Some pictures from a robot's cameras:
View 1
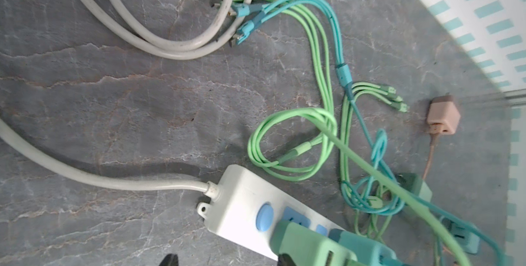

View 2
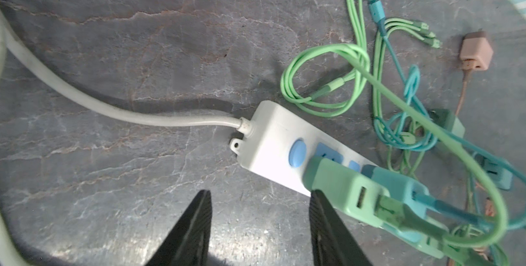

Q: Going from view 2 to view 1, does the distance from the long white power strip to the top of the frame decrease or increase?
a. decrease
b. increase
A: b
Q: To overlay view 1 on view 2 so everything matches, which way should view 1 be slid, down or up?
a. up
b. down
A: a
